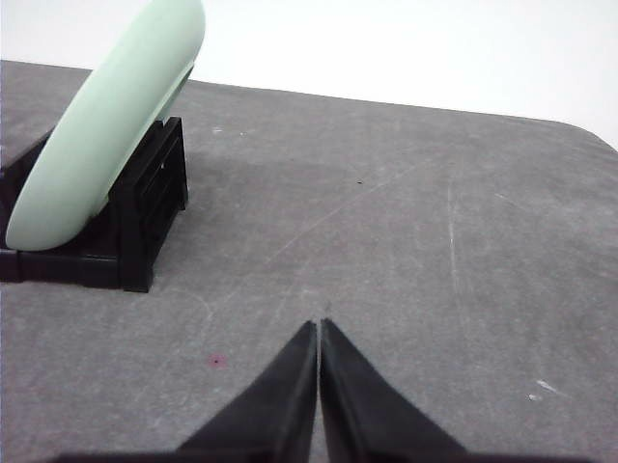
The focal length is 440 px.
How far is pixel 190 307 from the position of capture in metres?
0.282

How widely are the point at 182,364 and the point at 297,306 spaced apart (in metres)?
0.082

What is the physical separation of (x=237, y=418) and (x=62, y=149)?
176 millimetres

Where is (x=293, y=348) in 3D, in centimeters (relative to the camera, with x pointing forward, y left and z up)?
(10.2, 0.6, -2.8)

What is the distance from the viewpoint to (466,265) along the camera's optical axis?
0.352 metres

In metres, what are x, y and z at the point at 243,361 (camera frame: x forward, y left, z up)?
(0.251, 0.042, -0.075)

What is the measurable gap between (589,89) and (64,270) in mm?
734

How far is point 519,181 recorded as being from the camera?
49.6cm

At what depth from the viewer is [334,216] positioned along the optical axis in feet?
1.292

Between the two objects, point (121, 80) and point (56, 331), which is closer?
point (121, 80)

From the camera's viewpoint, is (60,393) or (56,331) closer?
(60,393)

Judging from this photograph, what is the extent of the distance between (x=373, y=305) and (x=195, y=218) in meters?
0.167

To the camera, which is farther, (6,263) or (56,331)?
(6,263)

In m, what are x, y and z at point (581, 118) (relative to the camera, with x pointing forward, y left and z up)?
(0.692, -0.417, 0.177)

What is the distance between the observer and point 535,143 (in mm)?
611

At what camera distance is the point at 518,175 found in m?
0.512

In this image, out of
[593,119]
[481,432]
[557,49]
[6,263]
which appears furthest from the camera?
[593,119]

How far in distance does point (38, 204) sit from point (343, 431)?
0.196m

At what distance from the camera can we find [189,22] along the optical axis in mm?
243

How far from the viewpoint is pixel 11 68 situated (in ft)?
2.087

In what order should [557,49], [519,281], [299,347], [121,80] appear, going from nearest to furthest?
[299,347]
[121,80]
[519,281]
[557,49]

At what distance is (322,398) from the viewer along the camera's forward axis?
0.106m

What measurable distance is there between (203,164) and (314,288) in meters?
0.213
